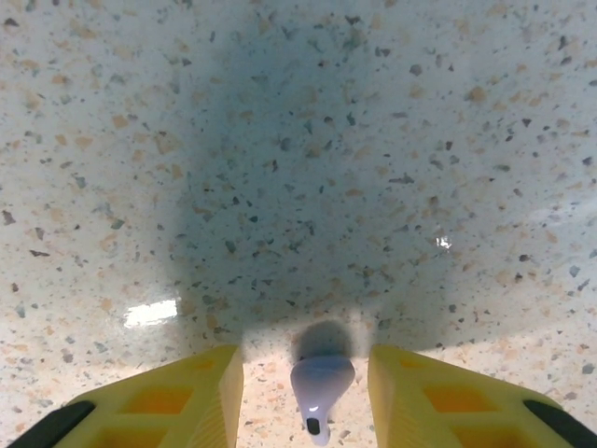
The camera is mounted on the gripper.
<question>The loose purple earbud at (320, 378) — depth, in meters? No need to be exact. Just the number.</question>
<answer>0.09</answer>
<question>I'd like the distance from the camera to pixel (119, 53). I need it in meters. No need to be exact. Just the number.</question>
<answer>0.07</answer>
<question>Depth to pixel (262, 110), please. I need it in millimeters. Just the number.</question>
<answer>75</answer>
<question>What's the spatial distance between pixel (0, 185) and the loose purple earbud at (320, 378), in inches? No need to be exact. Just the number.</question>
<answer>3</answer>
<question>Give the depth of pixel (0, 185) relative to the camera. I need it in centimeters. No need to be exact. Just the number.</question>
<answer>8</answer>
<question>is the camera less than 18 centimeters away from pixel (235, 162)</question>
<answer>Yes</answer>
